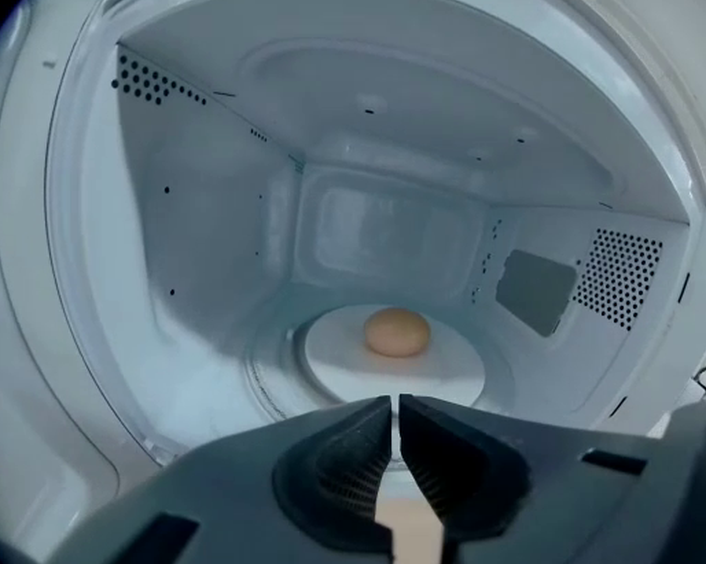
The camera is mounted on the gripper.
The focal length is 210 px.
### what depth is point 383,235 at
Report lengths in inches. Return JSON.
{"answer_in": 11.3}

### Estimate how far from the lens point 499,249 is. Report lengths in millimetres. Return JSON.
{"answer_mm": 238}

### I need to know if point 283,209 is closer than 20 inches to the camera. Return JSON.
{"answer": true}

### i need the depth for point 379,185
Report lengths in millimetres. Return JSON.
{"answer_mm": 268}

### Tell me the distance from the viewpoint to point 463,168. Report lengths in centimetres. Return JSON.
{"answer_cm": 18.4}

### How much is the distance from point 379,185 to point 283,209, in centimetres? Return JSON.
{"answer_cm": 12.9}

